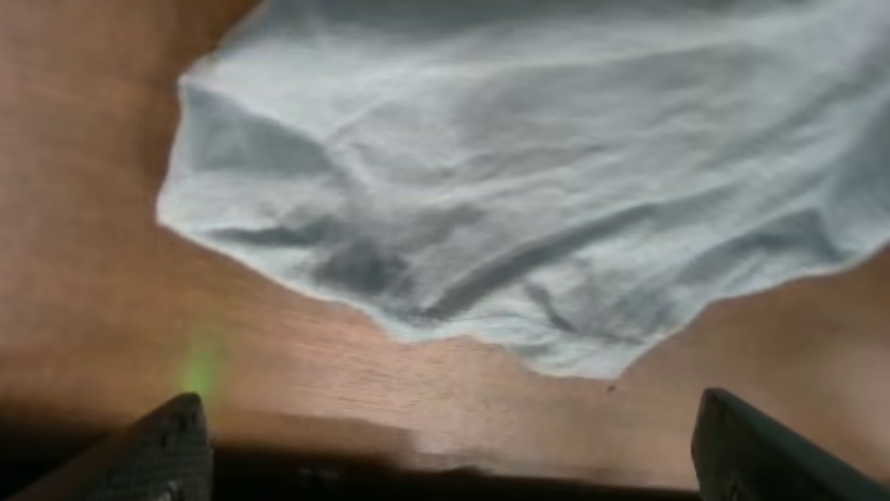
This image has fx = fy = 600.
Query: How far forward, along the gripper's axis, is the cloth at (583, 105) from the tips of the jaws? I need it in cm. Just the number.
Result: 6.0
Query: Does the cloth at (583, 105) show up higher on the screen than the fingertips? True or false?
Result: true
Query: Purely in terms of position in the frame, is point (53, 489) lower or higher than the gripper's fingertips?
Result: lower
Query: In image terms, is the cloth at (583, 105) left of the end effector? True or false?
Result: false
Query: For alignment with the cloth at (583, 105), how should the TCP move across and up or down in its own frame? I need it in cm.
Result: 2.9 to the right, 3.5 up
